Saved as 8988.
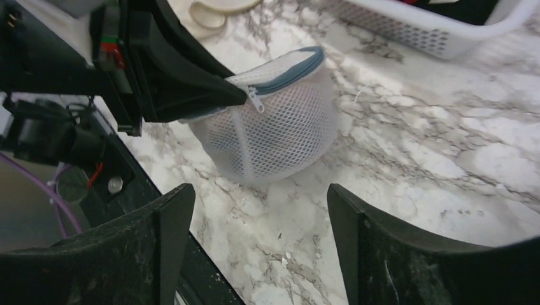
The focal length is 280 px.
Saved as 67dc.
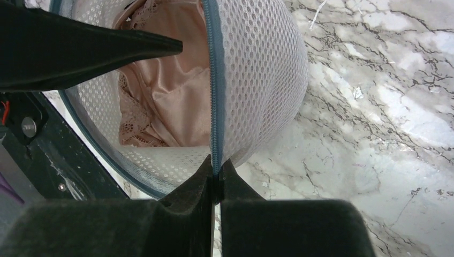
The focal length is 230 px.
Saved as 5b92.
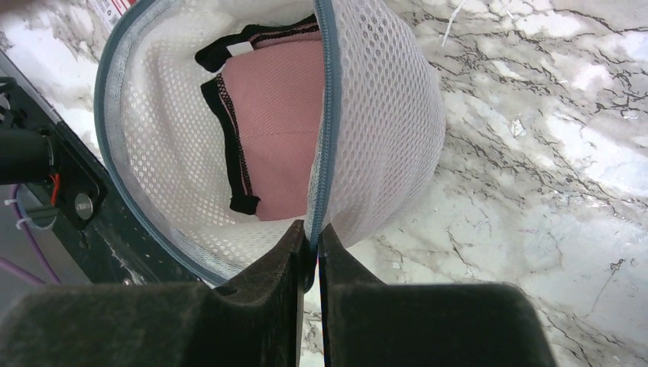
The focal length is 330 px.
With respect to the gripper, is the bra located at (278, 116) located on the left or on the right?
left

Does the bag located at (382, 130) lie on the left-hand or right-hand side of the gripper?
right

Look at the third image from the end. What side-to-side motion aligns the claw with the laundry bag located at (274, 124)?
1.0cm to the right

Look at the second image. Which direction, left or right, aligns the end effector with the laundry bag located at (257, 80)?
right

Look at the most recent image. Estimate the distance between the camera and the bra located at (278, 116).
20.6cm

